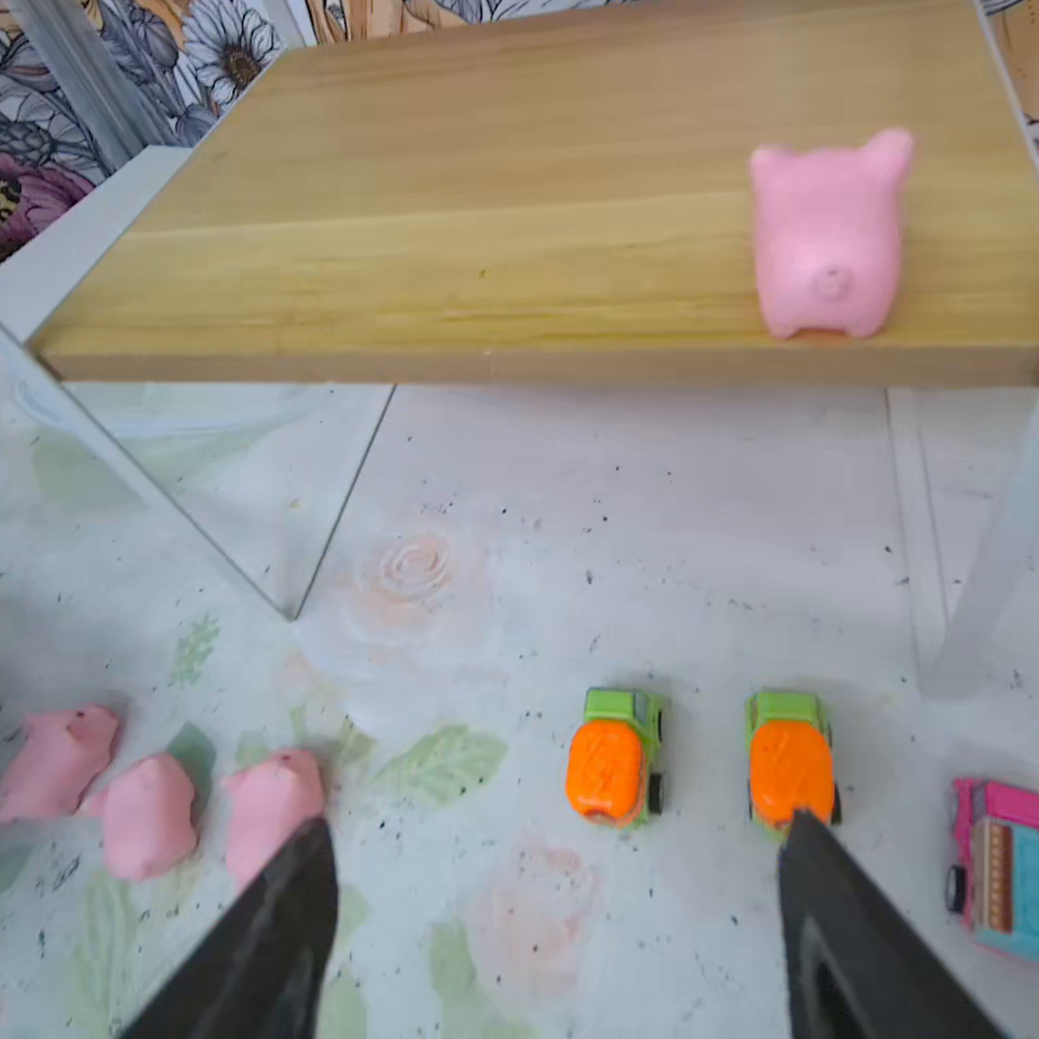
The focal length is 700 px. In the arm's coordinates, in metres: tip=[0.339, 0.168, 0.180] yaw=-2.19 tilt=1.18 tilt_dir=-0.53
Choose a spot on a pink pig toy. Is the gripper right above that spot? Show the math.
Pink pig toy: at (829, 197)
Going straight down, the gripper lands at: (660, 990)
Gap right in the image ≈ 0.063 m
Gap up in the image ≈ 0.109 m
Image right, in the arm's axes = (cos(yaw), sin(yaw)) = (cos(-2.19), sin(-2.19)) = (-0.580, -0.814)
Image up, in the arm's axes = (-sin(yaw), cos(yaw)) = (0.814, -0.580)
Move = gap right × image right + gap up × image up = 0.063 × (-0.580, -0.814) + 0.109 × (0.814, -0.580) = (0.052, -0.115) m
Target = tip + move = (0.339, 0.168) + (0.052, -0.115) = (0.391, 0.053) m
Distance to move = √(0.052² + (-0.115)²) = 0.126 m
Lined up (within 0.02 m)? 0.126 ≥ 0.02, so no
